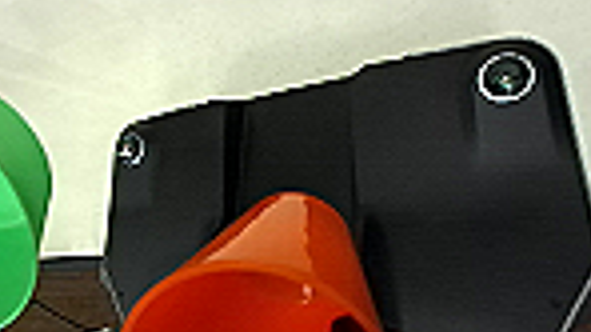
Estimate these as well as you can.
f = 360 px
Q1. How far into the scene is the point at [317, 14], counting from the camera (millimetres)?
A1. 805

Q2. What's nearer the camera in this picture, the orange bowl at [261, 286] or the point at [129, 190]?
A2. orange bowl at [261, 286]

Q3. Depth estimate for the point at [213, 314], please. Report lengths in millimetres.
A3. 146

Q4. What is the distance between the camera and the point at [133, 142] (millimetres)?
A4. 596

